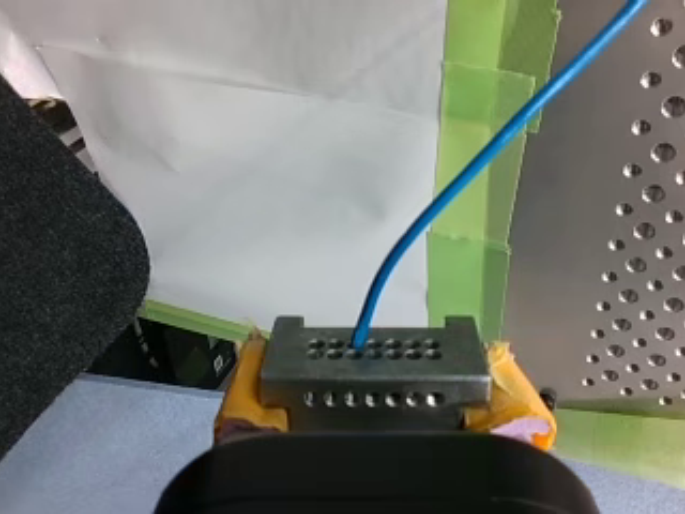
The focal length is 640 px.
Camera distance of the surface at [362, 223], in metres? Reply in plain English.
The surface at [362, 223] has a depth from the camera of 0.354m.
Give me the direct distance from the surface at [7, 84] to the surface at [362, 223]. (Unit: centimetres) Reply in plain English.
The distance of the surface at [7, 84] from the surface at [362, 223] is about 25.4cm.
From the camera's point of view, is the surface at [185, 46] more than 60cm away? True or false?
False.
